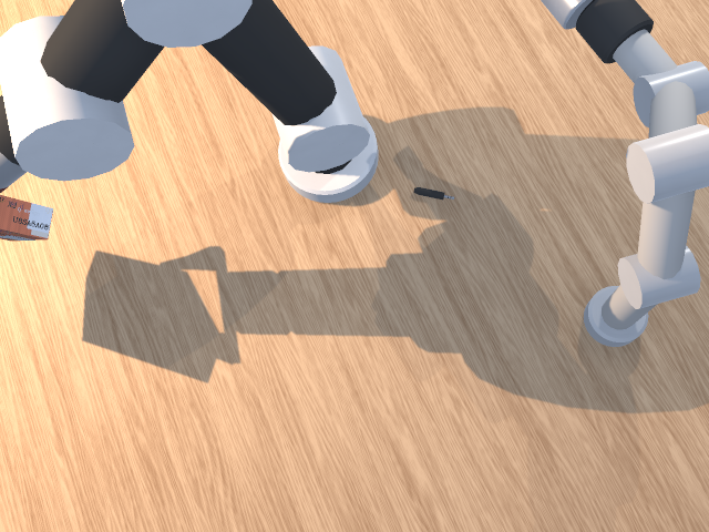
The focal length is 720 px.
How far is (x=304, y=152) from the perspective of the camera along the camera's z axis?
0.842m

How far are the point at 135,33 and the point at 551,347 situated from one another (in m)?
0.592

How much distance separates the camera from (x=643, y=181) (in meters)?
0.610

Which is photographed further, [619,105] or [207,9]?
[619,105]

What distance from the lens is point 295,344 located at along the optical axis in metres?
0.926

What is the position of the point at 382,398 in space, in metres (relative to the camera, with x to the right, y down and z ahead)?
(0.035, 0.163, 0.894)

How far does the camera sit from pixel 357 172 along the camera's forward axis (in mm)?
950

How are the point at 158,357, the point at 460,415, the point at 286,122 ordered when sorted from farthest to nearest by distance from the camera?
the point at 158,357
the point at 460,415
the point at 286,122

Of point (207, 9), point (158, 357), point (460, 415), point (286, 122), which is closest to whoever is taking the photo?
point (207, 9)

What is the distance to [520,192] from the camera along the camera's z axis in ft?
3.134

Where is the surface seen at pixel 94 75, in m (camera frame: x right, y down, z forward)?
(-0.219, -0.160, 0.612)

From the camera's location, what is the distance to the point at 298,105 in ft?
2.556

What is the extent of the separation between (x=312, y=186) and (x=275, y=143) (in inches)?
4.28

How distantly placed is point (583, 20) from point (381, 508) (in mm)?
588

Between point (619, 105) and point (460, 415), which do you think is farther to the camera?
point (619, 105)

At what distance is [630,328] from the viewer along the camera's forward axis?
0.854 metres

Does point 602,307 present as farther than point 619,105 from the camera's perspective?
No

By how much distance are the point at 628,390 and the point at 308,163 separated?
0.470 meters

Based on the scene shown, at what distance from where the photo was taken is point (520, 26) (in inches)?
40.53

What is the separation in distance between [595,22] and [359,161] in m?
0.339

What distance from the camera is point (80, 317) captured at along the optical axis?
96.7 centimetres

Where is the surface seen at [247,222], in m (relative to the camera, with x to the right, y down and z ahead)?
(-0.145, -0.059, 0.983)

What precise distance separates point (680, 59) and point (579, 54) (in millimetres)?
134
